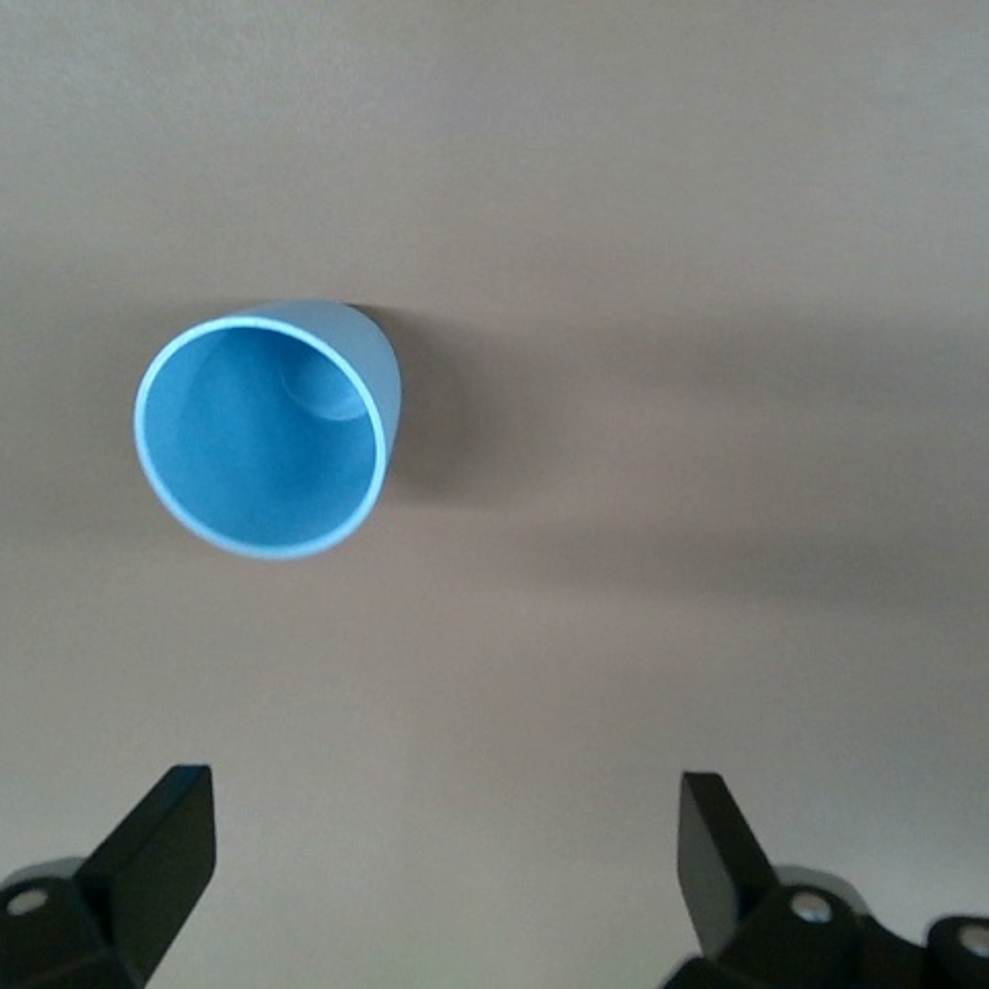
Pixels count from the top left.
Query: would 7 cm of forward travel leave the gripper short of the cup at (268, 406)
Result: yes
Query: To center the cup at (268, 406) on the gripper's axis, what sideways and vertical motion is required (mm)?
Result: 87 left, 77 up
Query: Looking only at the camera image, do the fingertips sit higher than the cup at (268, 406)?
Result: no
